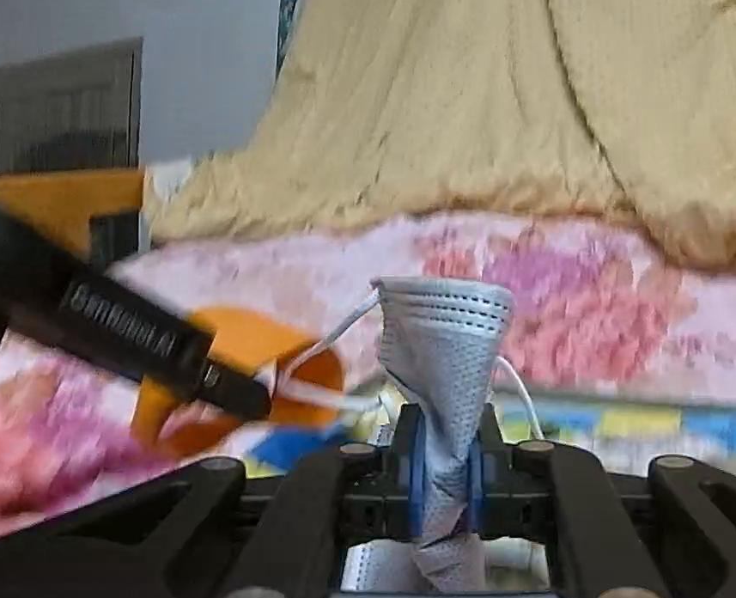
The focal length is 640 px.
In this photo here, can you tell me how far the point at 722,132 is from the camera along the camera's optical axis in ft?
2.60

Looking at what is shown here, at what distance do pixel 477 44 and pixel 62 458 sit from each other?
88.3 cm

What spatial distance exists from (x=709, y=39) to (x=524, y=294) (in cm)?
57.7

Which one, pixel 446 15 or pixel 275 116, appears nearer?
pixel 446 15

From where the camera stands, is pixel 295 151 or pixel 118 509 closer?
pixel 118 509

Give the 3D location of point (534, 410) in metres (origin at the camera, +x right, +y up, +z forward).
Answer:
(0.141, -0.096, 0.527)

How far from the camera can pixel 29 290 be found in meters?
0.13

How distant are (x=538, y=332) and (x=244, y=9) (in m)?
1.22

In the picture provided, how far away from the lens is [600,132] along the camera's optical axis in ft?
2.75

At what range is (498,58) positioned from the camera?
969 mm

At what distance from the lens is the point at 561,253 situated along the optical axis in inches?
29.42

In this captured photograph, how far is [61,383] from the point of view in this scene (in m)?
0.44

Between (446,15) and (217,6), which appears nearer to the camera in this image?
(446,15)

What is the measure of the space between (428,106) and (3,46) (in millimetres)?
1869

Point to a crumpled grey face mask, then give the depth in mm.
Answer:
(448,348), 108 mm

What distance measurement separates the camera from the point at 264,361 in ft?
0.77

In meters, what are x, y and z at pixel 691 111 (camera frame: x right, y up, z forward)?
(0.473, 0.276, 0.825)

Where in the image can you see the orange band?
(246, 348)

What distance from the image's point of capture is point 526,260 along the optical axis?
2.469ft
